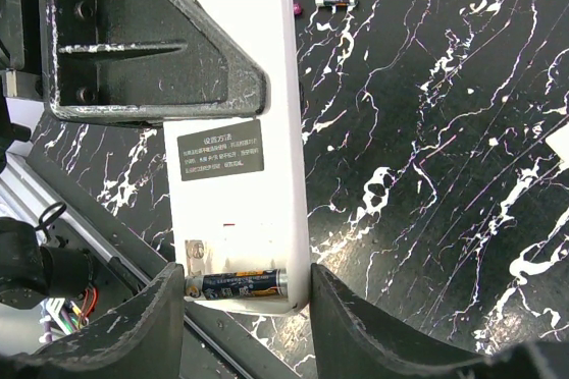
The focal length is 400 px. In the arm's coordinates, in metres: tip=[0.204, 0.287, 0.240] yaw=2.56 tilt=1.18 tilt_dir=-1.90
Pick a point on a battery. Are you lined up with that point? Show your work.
Battery: at (331, 0)
Going straight down, the gripper lands at: (251, 275)
Error right in the image ≈ -0.026 m, after correcting for the viewing angle (in raw pixels, the point is right of the landing spot)
Error up in the image ≈ 0.296 m
Image right, in the arm's axes = (cos(yaw), sin(yaw)) = (cos(2.56), sin(2.56)) = (-0.836, 0.549)
Image up, in the arm's axes = (-sin(yaw), cos(yaw)) = (-0.549, -0.836)
Move = error right × image right + error up × image up = -0.026 × (-0.836, 0.549) + 0.296 × (-0.549, -0.836) = (-0.141, -0.262) m
Target = tip + move = (0.204, 0.287) + (-0.141, -0.262) = (0.063, 0.025) m
Length of the move = √((-0.141)² + (-0.262)²) = 0.298 m
Lined up (within 0.02 m)? 0.298 ≥ 0.02, so no
